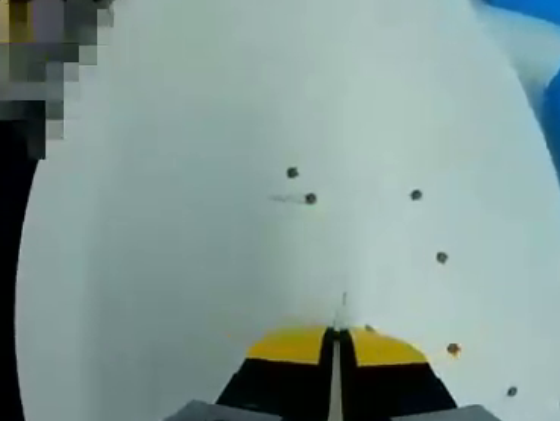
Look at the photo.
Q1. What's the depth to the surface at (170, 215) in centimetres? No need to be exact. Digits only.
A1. 15

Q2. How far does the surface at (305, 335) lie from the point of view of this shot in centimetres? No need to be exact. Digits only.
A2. 10

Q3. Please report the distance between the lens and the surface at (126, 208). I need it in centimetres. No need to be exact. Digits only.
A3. 15

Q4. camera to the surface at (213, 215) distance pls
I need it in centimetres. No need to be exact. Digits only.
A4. 15

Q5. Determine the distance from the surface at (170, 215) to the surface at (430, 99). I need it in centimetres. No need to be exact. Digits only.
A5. 15

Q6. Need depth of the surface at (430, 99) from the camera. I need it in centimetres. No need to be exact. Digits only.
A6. 16

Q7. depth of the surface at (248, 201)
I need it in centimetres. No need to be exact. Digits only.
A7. 15

